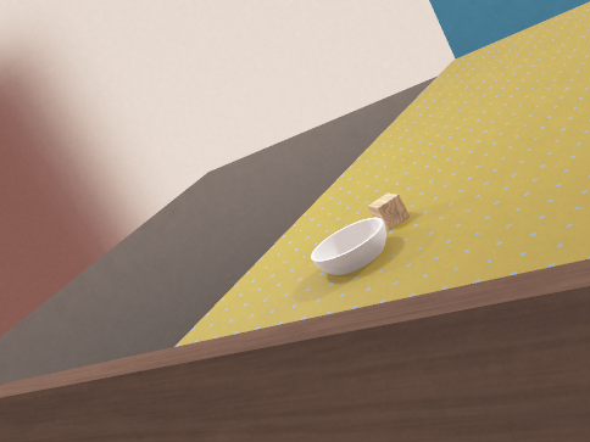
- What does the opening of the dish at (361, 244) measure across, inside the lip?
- 85 millimeters
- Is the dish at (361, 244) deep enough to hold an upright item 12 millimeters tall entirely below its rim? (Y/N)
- Y
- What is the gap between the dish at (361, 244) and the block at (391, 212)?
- 16 millimeters
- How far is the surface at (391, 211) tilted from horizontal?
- 90 deg
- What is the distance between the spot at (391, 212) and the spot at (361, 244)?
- 99 millimeters
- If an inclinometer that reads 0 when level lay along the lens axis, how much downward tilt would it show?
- 14 deg
